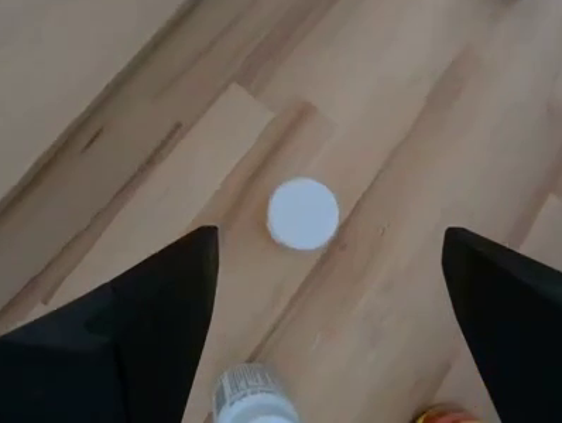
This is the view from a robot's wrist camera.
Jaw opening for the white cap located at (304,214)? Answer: I'd say 4.5 centimetres.
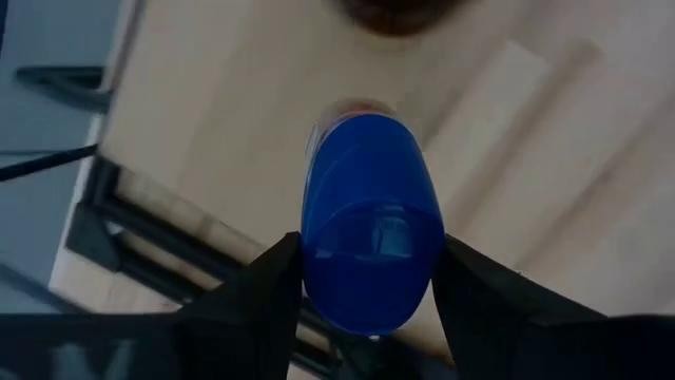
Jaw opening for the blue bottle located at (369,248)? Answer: I'd say 3.8 centimetres.
